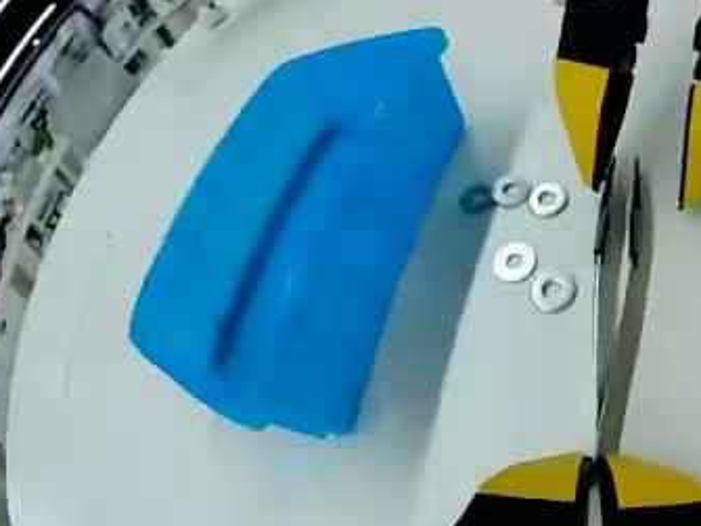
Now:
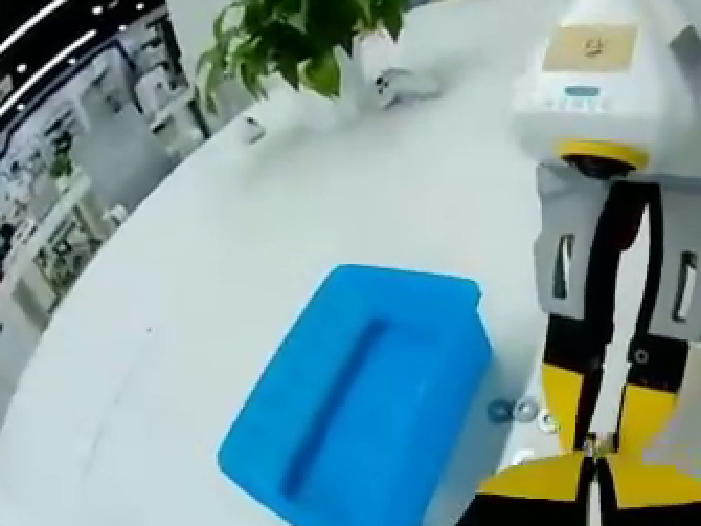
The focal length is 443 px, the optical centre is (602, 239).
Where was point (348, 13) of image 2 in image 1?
out of view
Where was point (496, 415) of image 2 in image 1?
[472, 204]
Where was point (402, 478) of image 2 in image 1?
[325, 298]
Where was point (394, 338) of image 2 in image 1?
[345, 143]
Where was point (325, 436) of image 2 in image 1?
[259, 280]
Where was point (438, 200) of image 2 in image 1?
[408, 6]
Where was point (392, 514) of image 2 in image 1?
[310, 358]
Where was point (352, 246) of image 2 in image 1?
hidden
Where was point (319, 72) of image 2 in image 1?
out of view
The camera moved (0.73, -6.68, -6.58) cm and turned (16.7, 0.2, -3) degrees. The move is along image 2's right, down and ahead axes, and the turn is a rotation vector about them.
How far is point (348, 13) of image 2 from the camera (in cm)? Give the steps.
Same point in image 1: out of view, so can't triangulate
Depth ≈ 49.3 cm
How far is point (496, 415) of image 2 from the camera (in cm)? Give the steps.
Same point in image 1: (472, 204)
Lens distortion: too large to triangulate
Depth ≈ 23.8 cm
